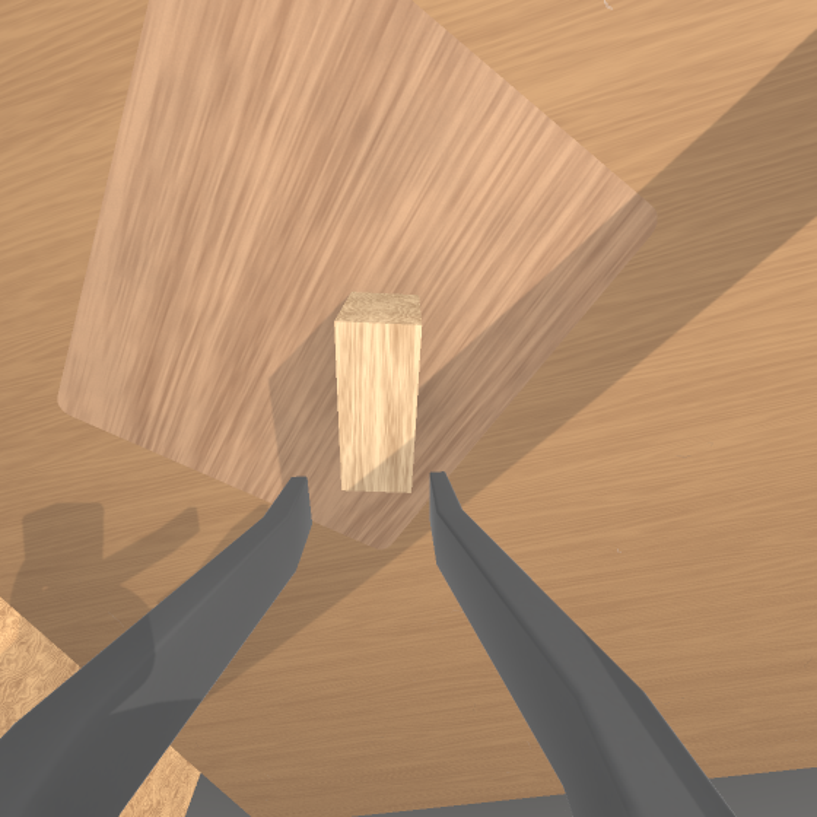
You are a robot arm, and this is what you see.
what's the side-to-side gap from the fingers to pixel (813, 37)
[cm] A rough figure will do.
I'd say 18 cm to the right.

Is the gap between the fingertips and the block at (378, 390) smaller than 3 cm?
no

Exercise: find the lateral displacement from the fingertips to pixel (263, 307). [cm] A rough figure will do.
6 cm to the left, approximately.

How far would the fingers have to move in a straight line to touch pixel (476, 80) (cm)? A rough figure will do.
Looks like 18 cm.

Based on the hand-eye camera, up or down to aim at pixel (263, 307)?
Up from the camera's view.

